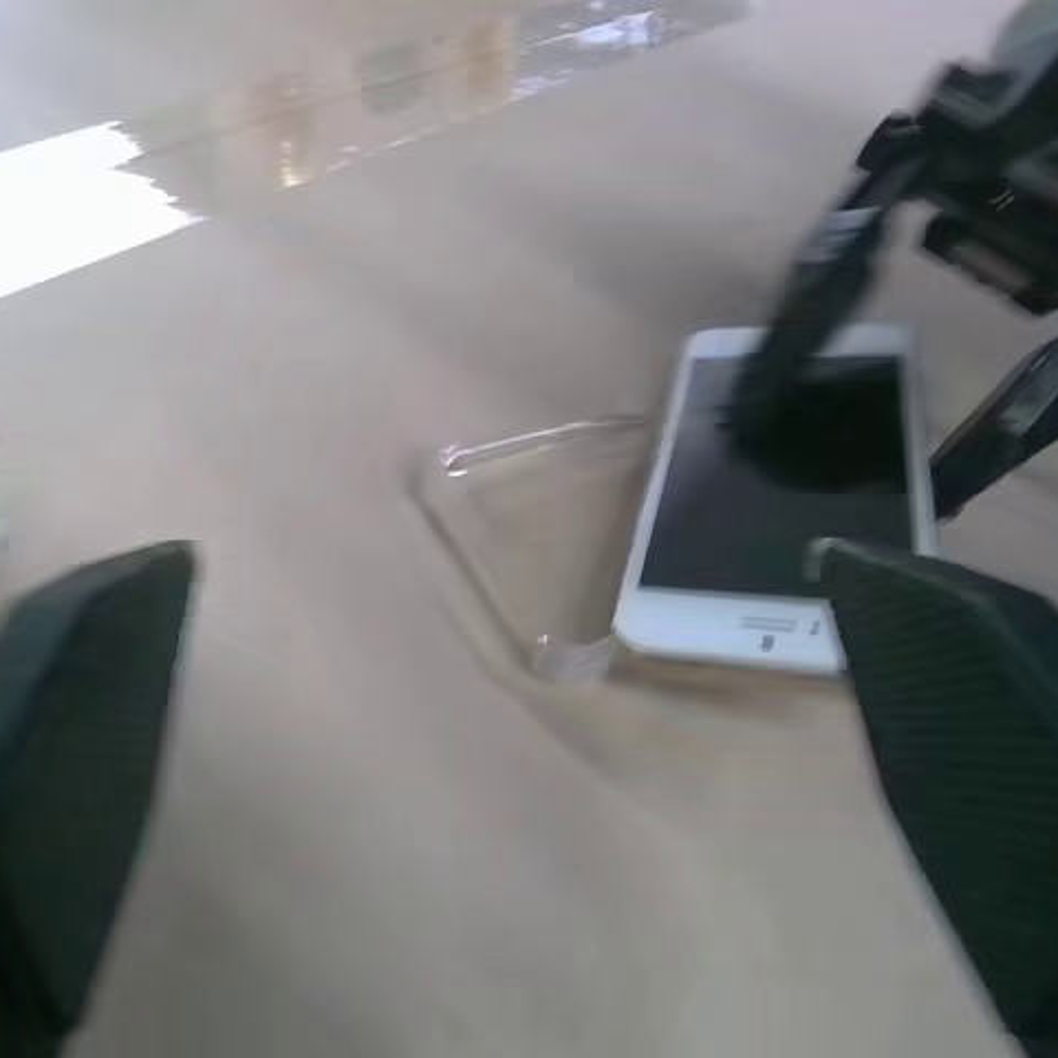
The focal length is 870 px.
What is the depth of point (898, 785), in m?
0.083
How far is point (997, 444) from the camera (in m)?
0.184
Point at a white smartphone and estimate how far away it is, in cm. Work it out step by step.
Position in the image: (719, 589)
Edges: (652, 478), (930, 507)
Apparent size = sqrt((930 - 652)**2 + (507 - 478)**2) = 280 px
True size ~ 5.8 cm
Depth = focal length * true size / apparent size = 870 * 5.8 / 280 = 18.0 cm
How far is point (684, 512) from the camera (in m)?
0.195
